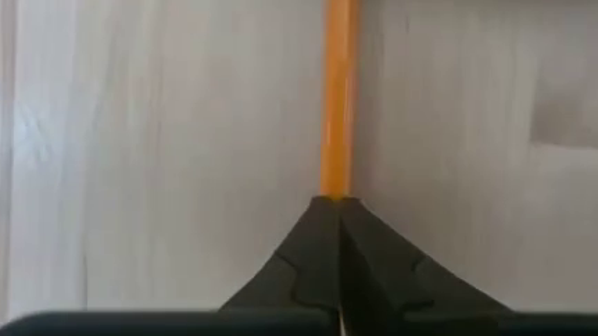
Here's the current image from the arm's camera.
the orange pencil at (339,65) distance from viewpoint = 9.5 cm
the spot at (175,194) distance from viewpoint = 10.7 cm
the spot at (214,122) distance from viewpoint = 10.3 cm
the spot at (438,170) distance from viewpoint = 9.6 cm
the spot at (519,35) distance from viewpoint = 9.0 cm
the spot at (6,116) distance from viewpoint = 11.1 cm
